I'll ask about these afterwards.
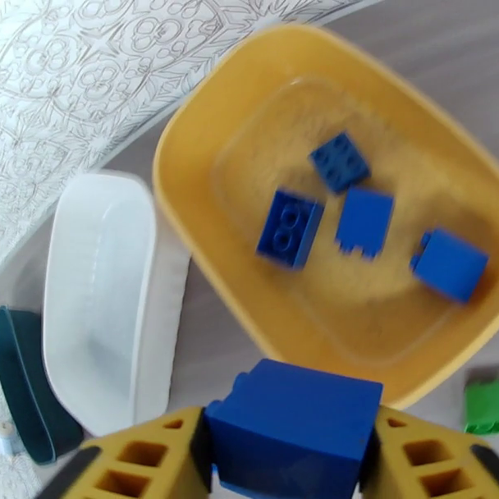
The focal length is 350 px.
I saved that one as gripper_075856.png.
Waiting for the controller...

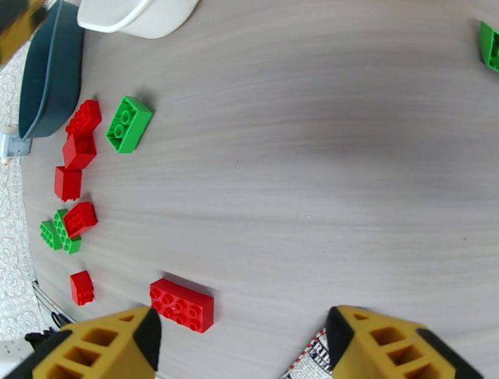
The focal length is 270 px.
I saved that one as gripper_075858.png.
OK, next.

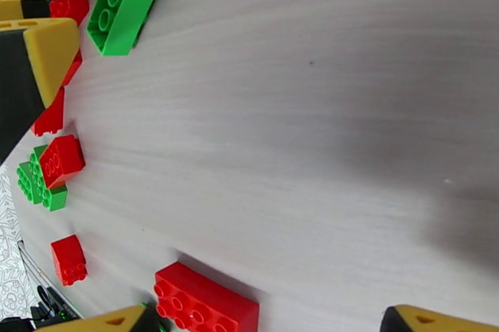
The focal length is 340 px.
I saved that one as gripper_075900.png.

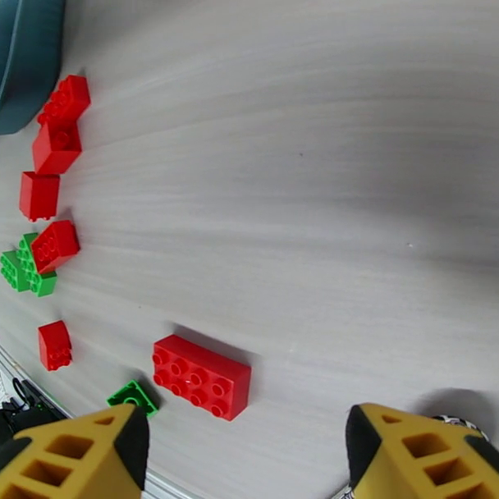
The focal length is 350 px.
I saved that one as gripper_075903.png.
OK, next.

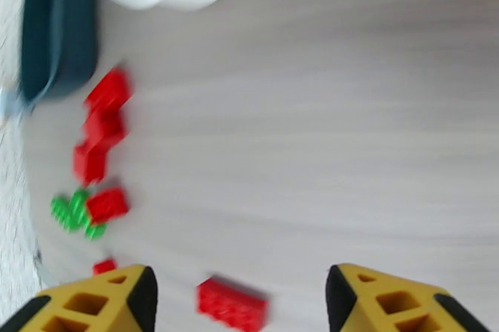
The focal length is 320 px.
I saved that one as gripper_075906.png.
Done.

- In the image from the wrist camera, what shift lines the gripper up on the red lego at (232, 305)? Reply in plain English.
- You'd go 1.4 cm to the left and 15.3 cm down.
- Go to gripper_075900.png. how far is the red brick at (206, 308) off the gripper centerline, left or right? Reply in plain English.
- For the red brick at (206, 308): 3.8 cm to the left.
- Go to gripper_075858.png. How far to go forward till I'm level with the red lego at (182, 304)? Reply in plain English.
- Estimated 8.5 cm.
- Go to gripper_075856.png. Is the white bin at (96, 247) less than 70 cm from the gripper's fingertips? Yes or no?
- yes
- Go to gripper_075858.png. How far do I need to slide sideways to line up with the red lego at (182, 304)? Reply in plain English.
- 6.0 cm to the left, roughly.
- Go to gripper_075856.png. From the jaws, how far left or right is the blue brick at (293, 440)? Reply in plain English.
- About 0.2 cm to the left.
